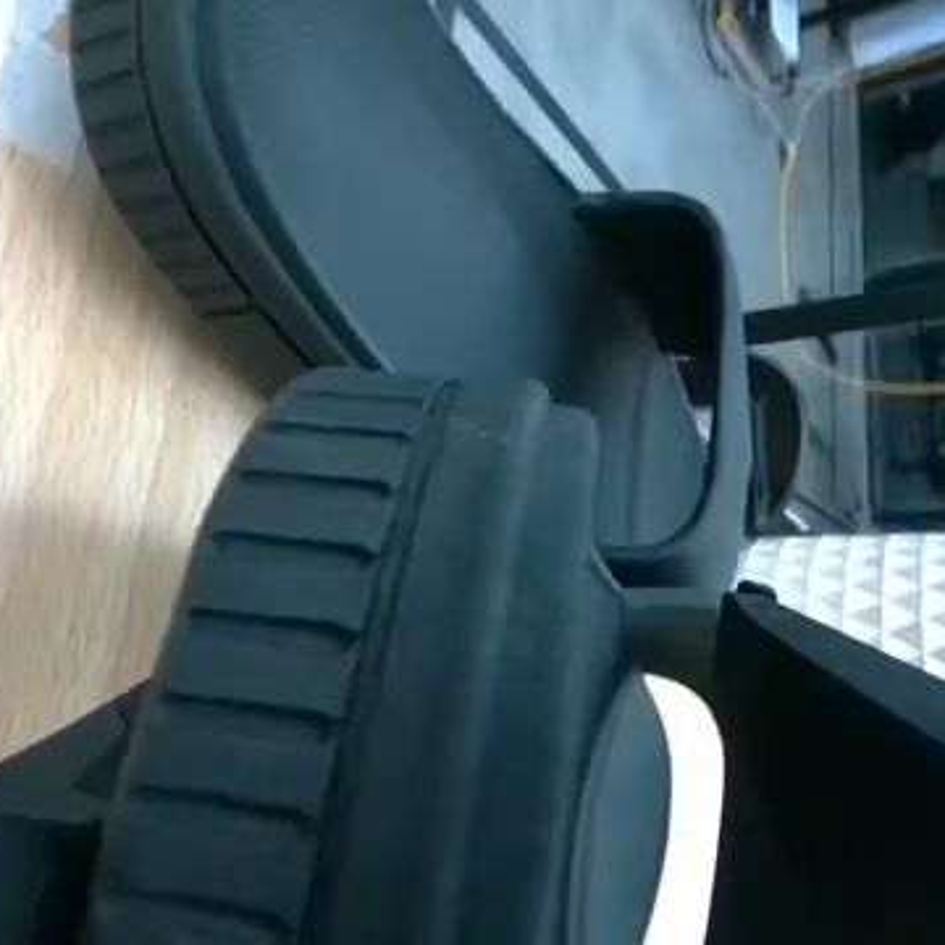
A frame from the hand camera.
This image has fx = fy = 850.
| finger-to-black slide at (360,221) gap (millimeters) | 65 |
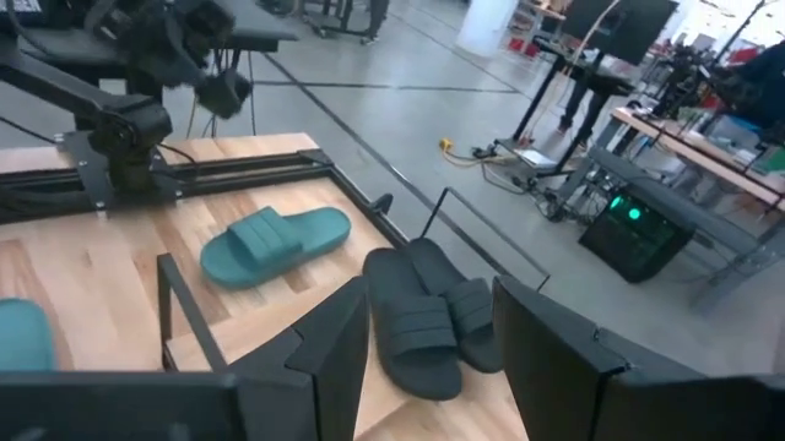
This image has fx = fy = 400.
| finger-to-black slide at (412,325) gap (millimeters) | 398 |
